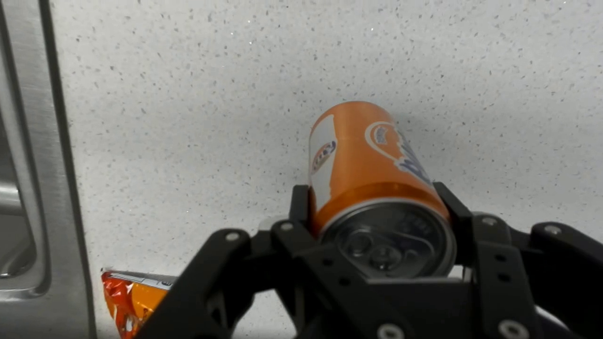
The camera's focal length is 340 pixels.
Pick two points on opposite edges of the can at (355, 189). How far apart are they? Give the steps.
Actual size ≈ 5.2 cm
Endpoints: (310, 189), (435, 189)
Apparent size = 435 - 310 = 125 px
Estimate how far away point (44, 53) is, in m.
0.24
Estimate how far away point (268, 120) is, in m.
0.28
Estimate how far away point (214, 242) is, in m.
0.11
